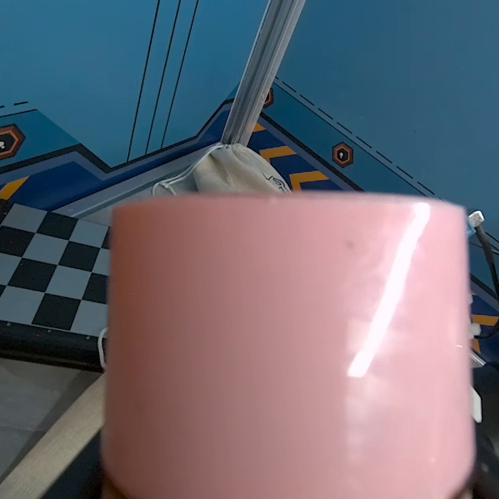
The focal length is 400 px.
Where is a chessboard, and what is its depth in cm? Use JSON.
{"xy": [17, 302], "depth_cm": 40.3}
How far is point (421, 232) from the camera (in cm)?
6.5
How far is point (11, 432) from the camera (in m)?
0.360
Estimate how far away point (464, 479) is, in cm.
7.2
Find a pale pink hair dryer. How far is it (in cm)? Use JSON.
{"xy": [290, 415], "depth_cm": 5.8}
